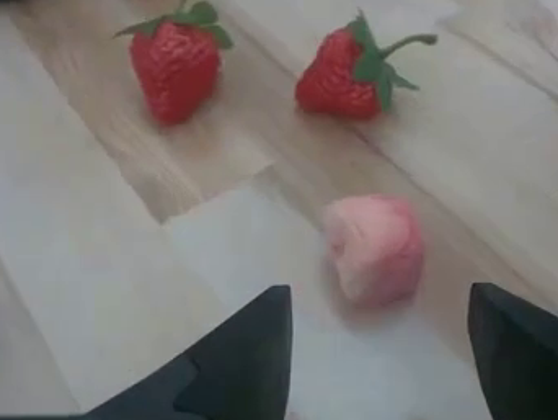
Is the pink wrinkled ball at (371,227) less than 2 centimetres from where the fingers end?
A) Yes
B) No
B
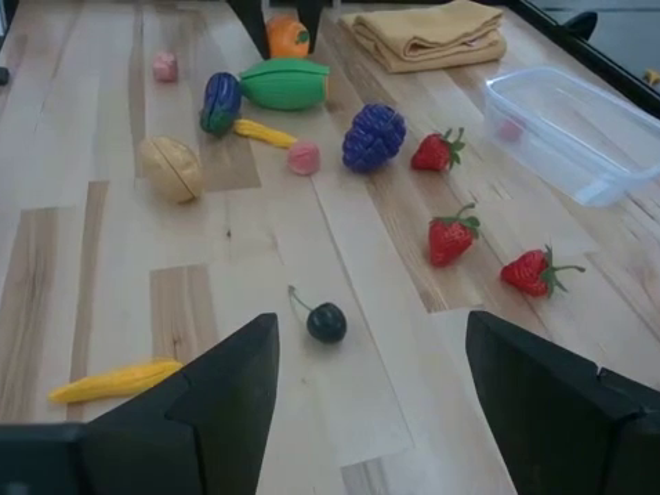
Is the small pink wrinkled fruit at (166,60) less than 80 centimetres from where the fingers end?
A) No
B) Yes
B
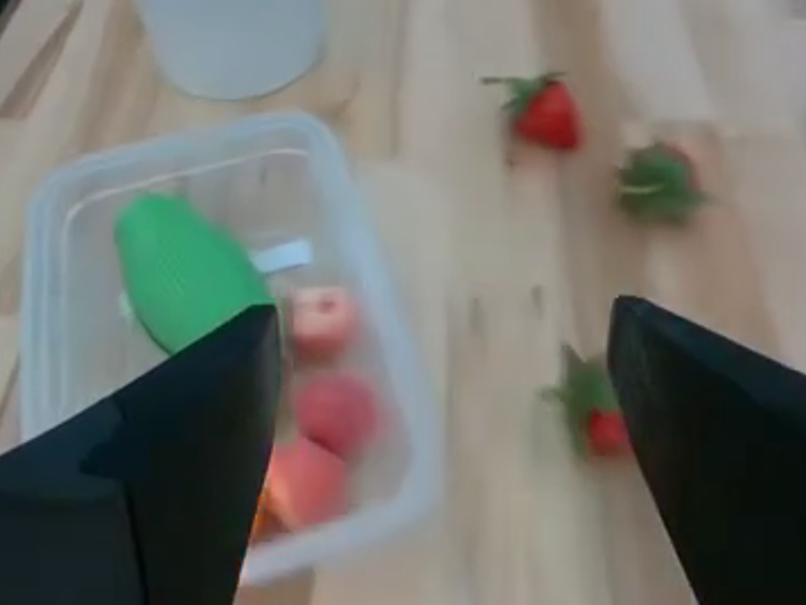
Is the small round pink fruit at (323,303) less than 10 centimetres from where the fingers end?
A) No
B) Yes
A
